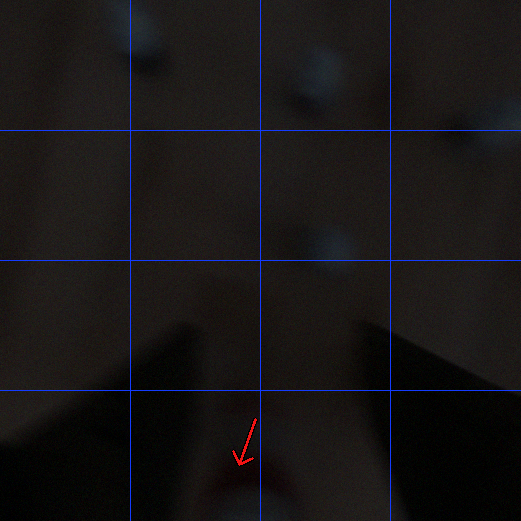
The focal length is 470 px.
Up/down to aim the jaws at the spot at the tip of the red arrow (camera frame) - Down.
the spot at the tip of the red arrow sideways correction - Left: 1.1 centimeters.
